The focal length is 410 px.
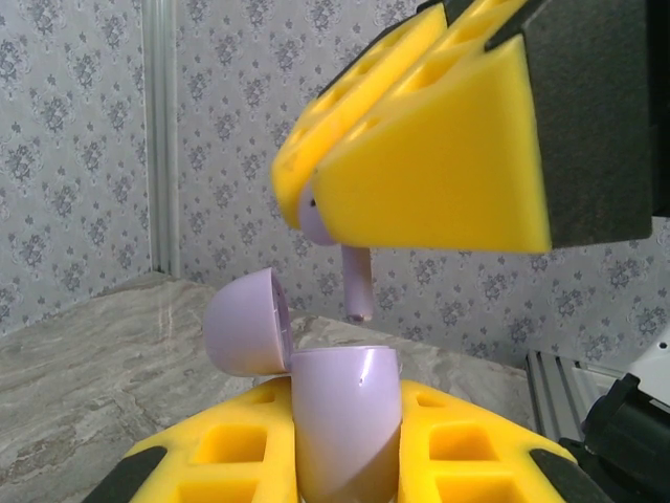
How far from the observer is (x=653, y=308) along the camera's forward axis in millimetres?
630

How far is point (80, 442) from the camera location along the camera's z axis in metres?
0.414

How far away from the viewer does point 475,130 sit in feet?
0.182

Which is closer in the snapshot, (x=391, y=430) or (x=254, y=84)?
(x=391, y=430)

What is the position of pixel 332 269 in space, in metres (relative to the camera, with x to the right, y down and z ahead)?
(-0.001, 0.035, 0.786)

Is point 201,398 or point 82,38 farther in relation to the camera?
point 82,38

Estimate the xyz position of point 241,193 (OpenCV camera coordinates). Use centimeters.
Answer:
(-17.9, -11.4, 80.5)

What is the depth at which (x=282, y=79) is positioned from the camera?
0.719 meters

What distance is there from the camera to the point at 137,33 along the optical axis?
2.323 feet

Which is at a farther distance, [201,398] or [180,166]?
[180,166]

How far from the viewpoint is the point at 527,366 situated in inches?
26.59

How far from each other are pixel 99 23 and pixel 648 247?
0.909 metres

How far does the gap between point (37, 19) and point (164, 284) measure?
44.5 cm

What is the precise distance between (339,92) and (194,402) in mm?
479

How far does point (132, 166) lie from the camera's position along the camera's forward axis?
0.764 m

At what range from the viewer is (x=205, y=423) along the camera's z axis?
0.066 m

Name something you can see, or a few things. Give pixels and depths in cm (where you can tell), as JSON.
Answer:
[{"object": "lilac earbud", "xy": [356, 284]}, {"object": "lilac charging case", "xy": [345, 430], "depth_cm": 6.4}]

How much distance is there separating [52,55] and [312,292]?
1.833ft
